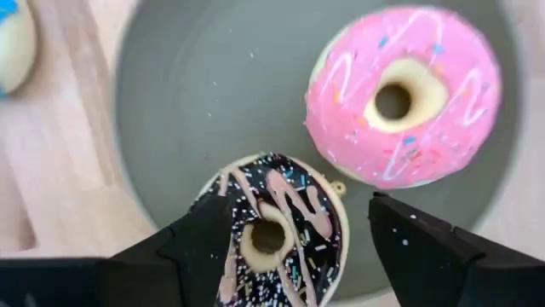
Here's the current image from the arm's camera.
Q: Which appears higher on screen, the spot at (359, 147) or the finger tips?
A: The spot at (359, 147) is higher in the frame.
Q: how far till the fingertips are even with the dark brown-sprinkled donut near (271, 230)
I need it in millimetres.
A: 15 millimetres more.
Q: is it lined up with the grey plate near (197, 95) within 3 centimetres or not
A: nope
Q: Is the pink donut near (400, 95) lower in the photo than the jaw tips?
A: Nope.
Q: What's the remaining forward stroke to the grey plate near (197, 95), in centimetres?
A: Around 6.8 centimetres to go.
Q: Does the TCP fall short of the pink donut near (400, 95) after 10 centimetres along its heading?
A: nope
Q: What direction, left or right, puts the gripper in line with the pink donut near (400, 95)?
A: The pink donut near (400, 95)? right.
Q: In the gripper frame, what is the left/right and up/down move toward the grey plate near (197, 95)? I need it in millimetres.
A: The in-plane displacement from the gripper axis to the grey plate near (197, 95) amounts to 55 millimetres left and 32 millimetres up.
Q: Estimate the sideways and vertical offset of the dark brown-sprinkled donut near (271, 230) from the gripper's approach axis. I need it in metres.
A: The alignment correction needed for the dark brown-sprinkled donut near (271, 230) in gripper coordinates is 0.011 metres left and 0.025 metres down.
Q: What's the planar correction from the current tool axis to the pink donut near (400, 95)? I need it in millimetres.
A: The alignment correction needed for the pink donut near (400, 95) in the gripper's frame is 53 millimetres right and 36 millimetres up.
